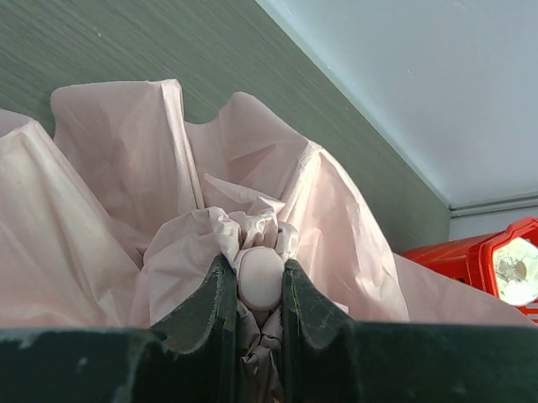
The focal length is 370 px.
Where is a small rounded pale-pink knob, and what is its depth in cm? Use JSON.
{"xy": [260, 278], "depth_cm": 12.5}
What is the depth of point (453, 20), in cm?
53.8
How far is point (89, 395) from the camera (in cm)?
3.2
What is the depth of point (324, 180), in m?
0.208
